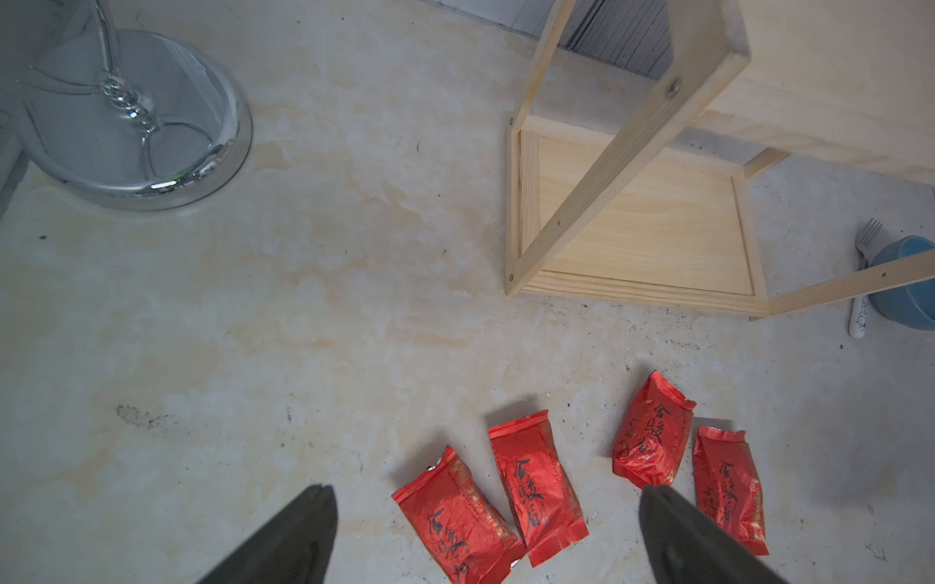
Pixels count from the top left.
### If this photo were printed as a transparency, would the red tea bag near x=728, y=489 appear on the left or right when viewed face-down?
Left.

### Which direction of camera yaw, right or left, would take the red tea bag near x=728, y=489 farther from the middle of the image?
Left.

